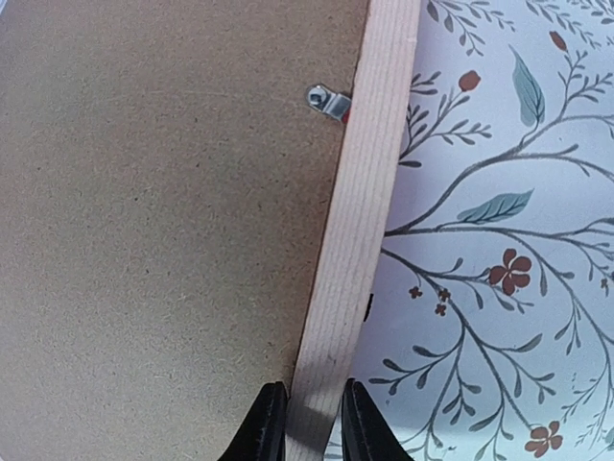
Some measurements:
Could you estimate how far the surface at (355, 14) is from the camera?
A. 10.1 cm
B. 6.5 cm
A. 10.1 cm
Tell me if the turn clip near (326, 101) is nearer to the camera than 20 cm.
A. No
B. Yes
B. Yes
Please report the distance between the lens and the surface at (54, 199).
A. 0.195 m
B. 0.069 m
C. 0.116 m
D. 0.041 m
C. 0.116 m
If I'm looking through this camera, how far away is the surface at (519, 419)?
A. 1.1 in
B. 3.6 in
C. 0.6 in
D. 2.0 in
B. 3.6 in
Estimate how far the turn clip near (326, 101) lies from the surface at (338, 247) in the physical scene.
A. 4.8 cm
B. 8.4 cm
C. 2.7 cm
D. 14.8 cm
A. 4.8 cm
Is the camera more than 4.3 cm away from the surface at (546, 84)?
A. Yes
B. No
A. Yes
